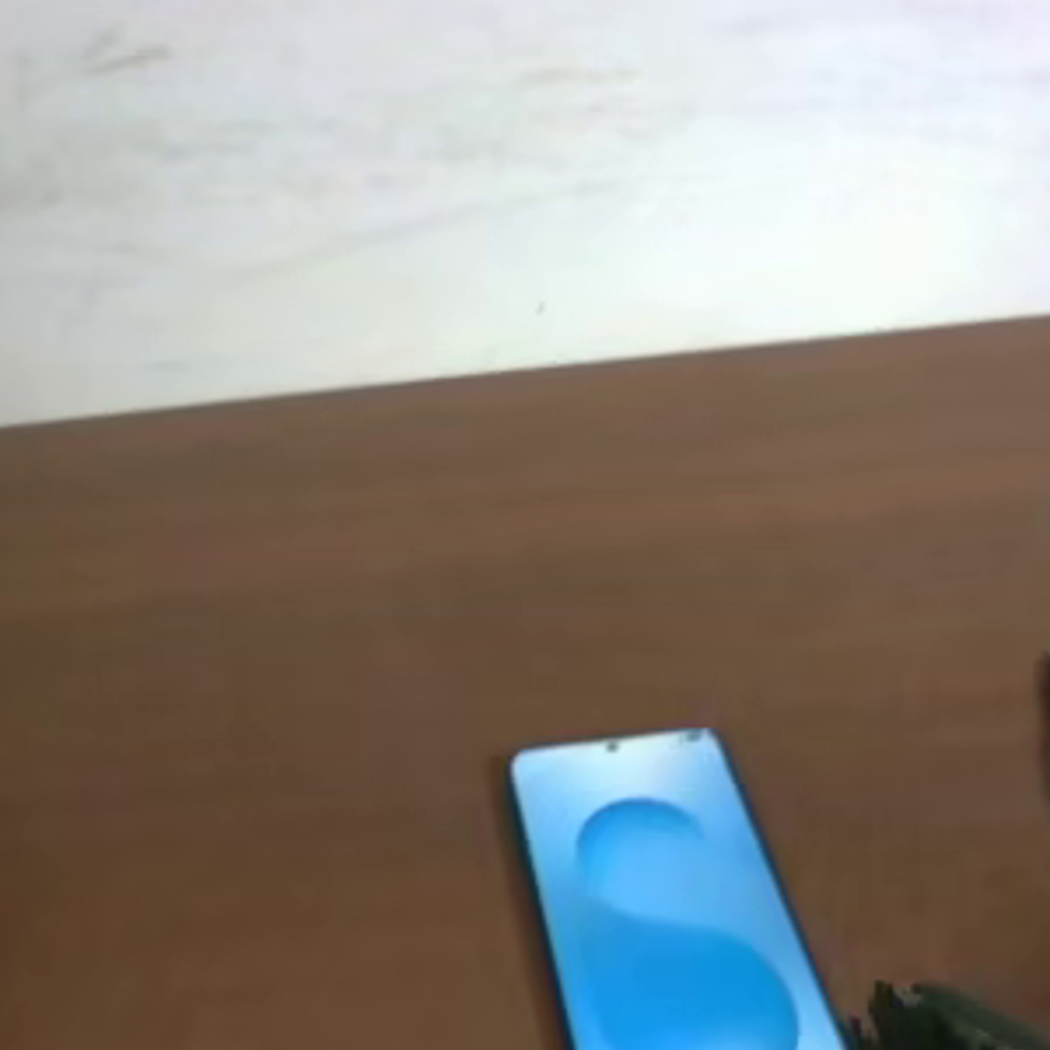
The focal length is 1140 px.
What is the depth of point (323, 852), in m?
0.384
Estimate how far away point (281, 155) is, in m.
0.515
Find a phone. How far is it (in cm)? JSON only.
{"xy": [698, 1020], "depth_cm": 32.2}
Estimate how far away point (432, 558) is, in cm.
49.3
